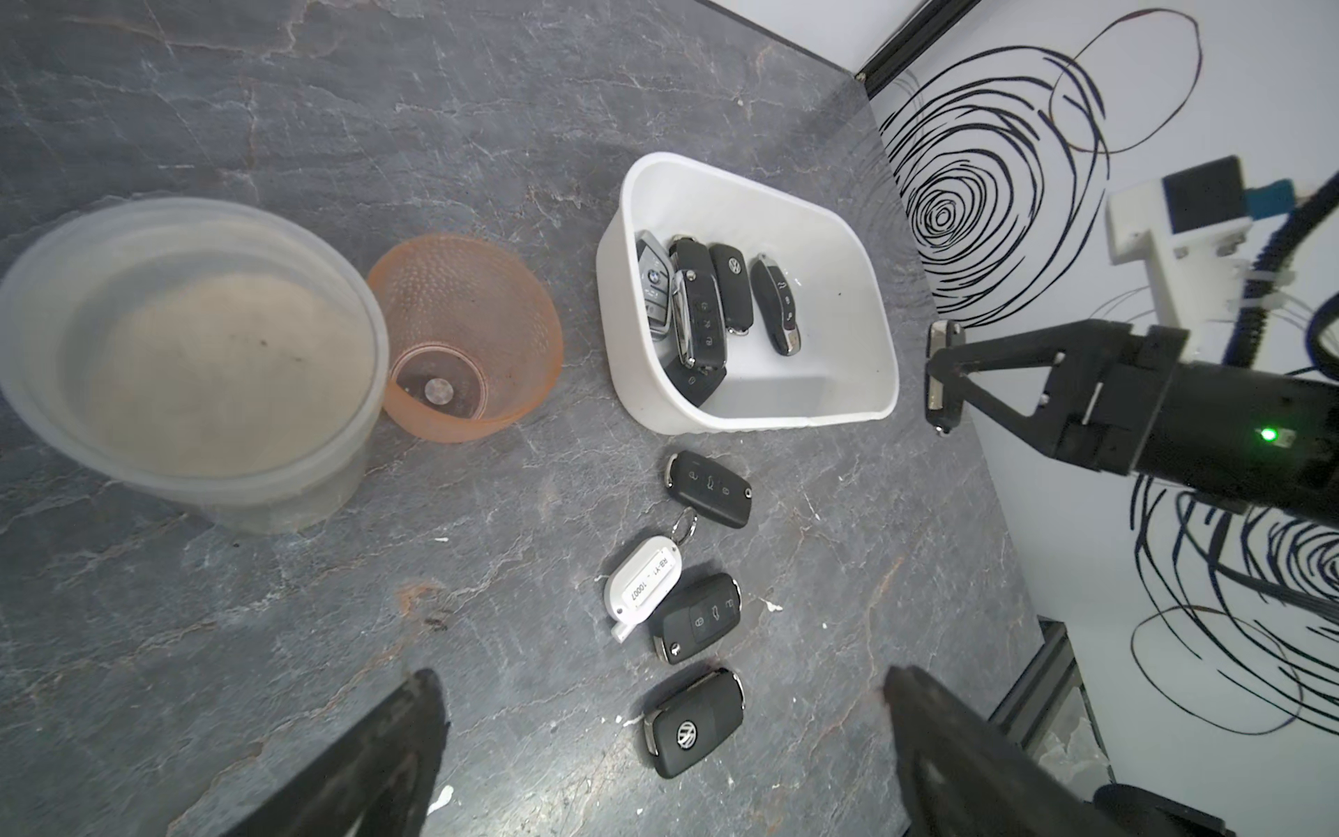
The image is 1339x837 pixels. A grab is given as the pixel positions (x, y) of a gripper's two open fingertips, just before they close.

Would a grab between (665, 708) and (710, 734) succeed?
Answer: No

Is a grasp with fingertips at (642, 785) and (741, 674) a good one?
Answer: Yes

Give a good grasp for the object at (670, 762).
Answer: [[628, 735], [745, 691]]

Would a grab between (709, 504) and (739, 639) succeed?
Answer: No

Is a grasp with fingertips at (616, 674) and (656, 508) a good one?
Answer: Yes

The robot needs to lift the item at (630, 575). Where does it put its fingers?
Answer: [[630, 684], [699, 543]]

